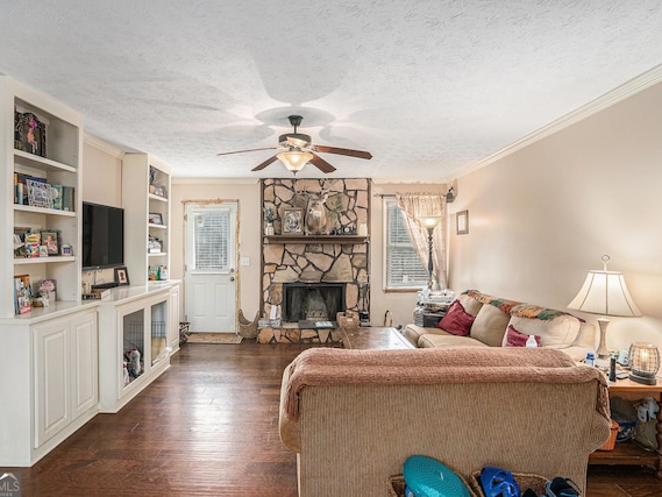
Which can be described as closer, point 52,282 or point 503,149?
point 52,282

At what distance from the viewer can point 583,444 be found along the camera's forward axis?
1683mm

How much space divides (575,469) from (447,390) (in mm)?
681

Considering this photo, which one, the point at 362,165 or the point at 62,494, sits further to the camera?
the point at 362,165

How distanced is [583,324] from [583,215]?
2.80ft

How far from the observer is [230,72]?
91.1 inches

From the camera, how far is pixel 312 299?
6072mm

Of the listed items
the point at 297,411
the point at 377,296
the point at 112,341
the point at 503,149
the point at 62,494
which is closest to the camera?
the point at 297,411

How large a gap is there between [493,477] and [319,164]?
2577 millimetres

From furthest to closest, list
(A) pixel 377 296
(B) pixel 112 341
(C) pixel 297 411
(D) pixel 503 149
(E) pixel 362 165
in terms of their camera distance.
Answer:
1. (A) pixel 377 296
2. (E) pixel 362 165
3. (D) pixel 503 149
4. (B) pixel 112 341
5. (C) pixel 297 411

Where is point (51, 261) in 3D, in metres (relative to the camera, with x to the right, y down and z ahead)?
(-2.03, 0.09, 2.74)

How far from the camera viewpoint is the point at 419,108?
2968 mm

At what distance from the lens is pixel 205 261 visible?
601 cm

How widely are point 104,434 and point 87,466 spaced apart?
1.44 ft

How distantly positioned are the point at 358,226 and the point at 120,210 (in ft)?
10.8

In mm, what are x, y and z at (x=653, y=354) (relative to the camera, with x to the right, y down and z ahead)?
(1904, 626, 2332)

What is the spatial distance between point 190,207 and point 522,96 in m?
4.84

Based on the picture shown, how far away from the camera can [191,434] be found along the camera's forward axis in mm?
2851

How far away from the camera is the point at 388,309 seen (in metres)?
6.05

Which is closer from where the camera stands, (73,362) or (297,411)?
(297,411)

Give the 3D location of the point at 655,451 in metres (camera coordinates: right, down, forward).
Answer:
(1.98, 1.23, 2.40)

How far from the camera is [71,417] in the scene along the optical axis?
110 inches

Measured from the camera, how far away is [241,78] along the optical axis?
7.86 feet
